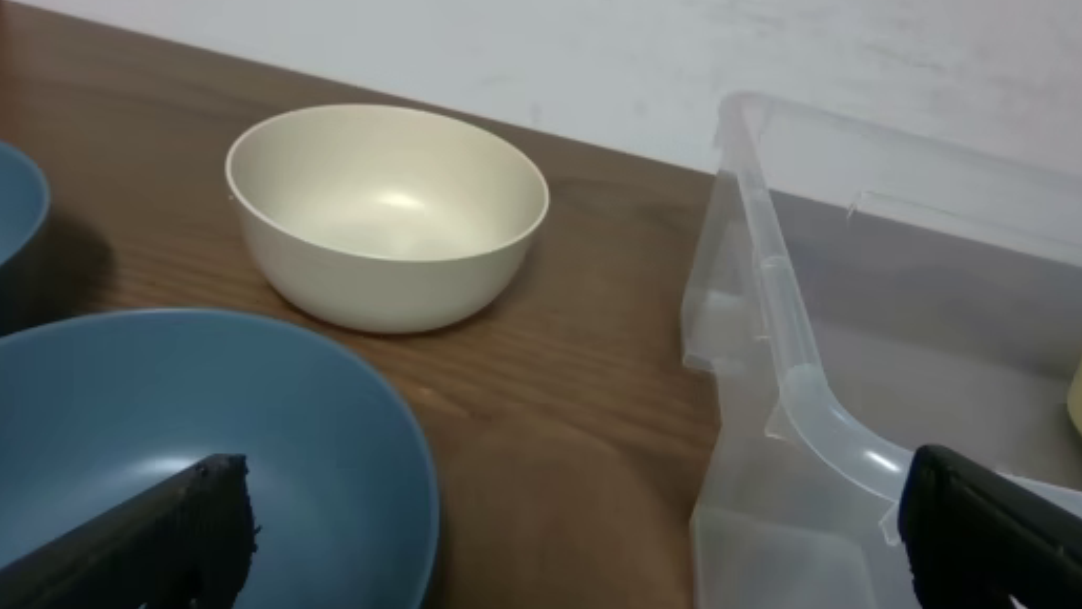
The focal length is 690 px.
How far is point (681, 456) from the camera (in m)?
0.330
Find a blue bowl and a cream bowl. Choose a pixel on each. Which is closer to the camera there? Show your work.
Blue bowl: pixel (51, 421), depth: about 23.5 cm
Cream bowl: pixel (393, 202), depth: about 44.7 cm
Compare the depths: 23.5 < 44.7
Answer: blue bowl
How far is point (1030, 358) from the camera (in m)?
0.441
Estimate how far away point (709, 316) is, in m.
0.377
